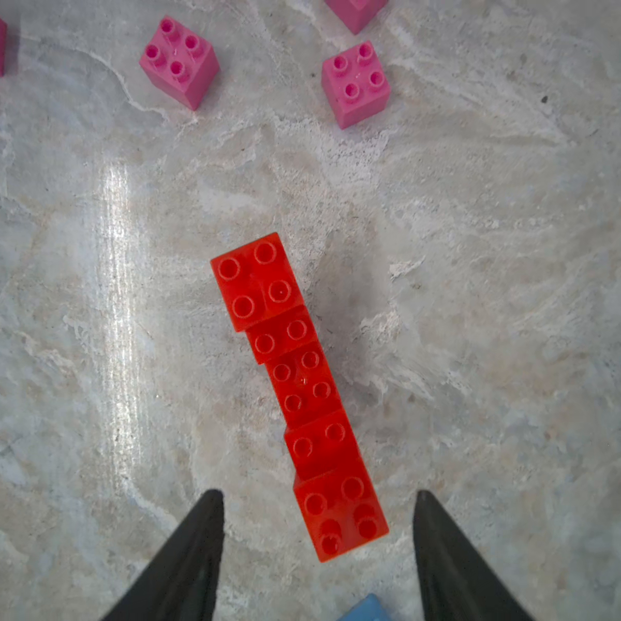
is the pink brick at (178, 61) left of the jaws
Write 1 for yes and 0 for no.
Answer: 1
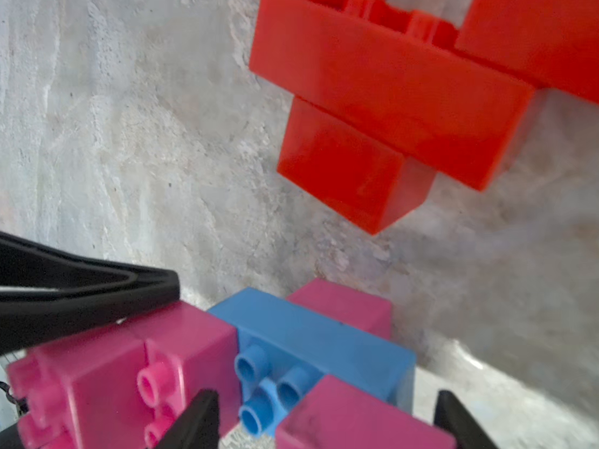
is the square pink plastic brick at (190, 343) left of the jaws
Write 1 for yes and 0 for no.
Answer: 1
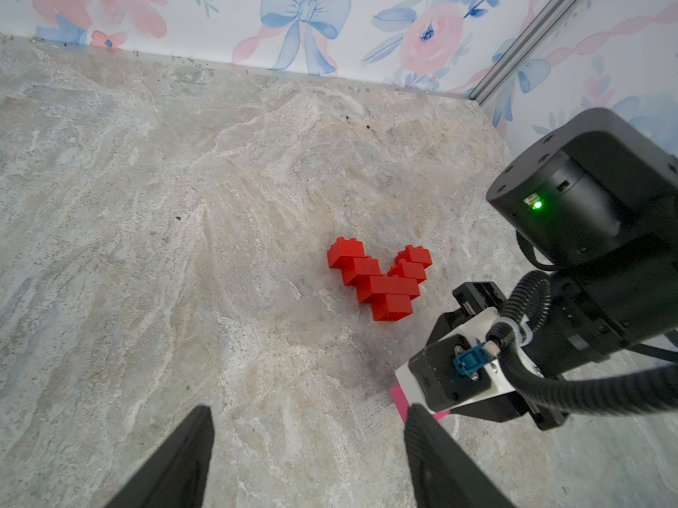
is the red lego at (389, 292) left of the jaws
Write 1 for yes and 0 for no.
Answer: 0
